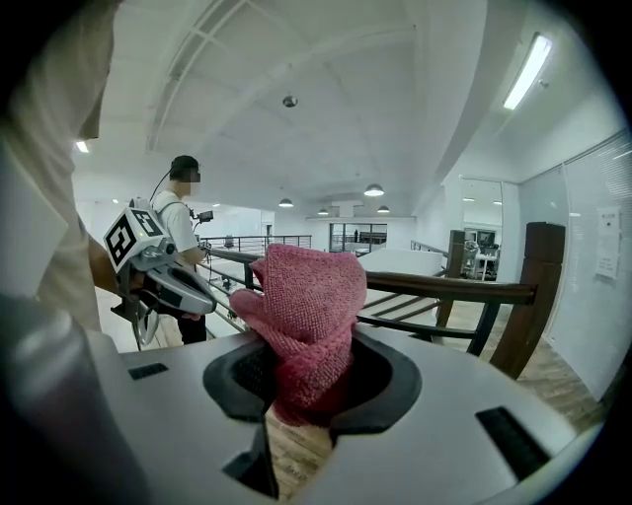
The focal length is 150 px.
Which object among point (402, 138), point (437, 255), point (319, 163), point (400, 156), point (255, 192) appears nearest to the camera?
point (437, 255)

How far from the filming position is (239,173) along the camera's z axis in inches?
186.64

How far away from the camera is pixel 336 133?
10.517 ft

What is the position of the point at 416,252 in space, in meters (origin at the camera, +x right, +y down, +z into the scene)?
(1.390, 0.061, 1.778)

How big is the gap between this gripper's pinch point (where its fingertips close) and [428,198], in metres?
4.74

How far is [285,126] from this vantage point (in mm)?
2971

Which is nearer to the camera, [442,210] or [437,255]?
[437,255]

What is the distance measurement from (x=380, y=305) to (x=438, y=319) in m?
0.84

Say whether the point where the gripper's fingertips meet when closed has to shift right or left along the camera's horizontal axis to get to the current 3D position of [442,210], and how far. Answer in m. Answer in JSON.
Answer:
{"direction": "right", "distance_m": 2.639}

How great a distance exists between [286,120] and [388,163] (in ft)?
11.04

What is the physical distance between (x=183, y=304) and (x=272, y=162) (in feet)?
17.55

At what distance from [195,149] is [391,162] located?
19.415 feet

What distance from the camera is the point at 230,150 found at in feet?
11.61

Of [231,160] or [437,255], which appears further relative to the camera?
[231,160]

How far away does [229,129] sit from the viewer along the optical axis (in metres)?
2.76

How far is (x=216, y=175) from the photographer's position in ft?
13.96

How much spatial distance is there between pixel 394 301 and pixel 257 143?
15.775 feet

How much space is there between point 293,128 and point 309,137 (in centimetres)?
50.3

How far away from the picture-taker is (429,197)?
3223mm

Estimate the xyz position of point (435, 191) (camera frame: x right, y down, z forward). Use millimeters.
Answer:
(2742, -1268, 2655)

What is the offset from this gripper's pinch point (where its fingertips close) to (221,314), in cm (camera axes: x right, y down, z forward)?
(-109.1, 73.8, 143.8)

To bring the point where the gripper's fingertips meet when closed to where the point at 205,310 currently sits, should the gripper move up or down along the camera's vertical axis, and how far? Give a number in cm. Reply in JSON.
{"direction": "down", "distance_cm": 3.3}

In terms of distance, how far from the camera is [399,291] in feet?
1.87

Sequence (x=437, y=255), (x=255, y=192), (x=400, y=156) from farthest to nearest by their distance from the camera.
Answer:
(x=255, y=192) > (x=400, y=156) > (x=437, y=255)

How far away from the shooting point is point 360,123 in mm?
2772

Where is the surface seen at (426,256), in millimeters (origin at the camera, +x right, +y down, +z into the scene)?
(1503, 113, 1706)

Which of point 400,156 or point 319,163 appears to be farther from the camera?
point 319,163
